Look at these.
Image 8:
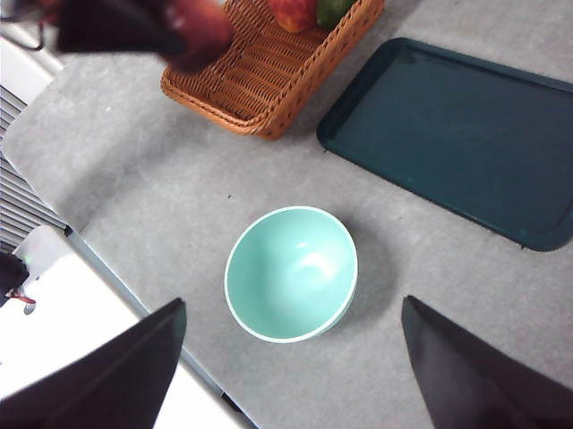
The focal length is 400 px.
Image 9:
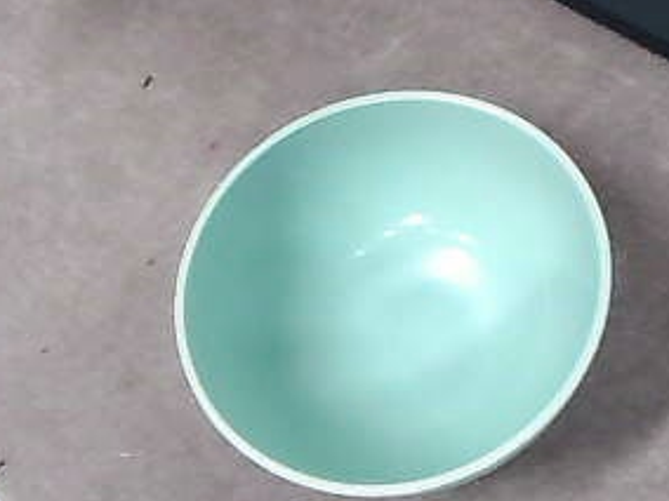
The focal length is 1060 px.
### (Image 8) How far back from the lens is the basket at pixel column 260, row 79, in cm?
The depth is 51.9 centimetres.

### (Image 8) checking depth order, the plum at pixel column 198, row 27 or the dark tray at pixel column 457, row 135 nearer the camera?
The plum, I think.

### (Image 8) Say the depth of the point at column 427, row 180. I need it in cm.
Roughly 38.7 centimetres from the viewpoint.

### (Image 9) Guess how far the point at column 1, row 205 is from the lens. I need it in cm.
40.4 centimetres, roughly.

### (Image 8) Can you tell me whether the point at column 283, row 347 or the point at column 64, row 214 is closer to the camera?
I'd say the point at column 283, row 347.

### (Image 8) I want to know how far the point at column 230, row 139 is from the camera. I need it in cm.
50.7 centimetres from the camera.

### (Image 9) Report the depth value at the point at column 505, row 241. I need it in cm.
31.8 centimetres or so.

